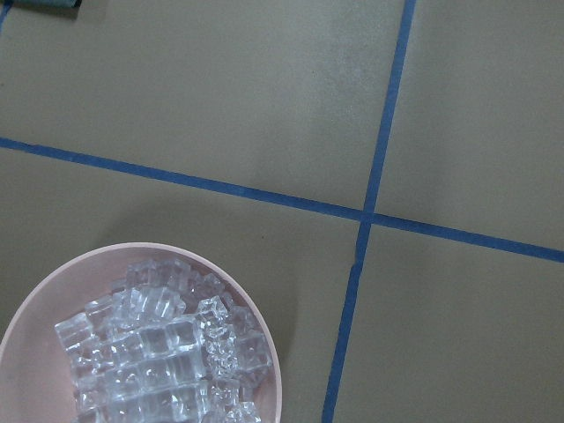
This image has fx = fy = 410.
Measured from the camera, the point at (229, 184) is 38.5 centimeters away.
Measured from the camera, the point at (76, 348) is 32.7 centimeters away.
Measured from the camera, the point at (265, 204) is 38.1 centimeters away.
Measured from the camera, the point at (57, 322) is 32.3 centimeters away.
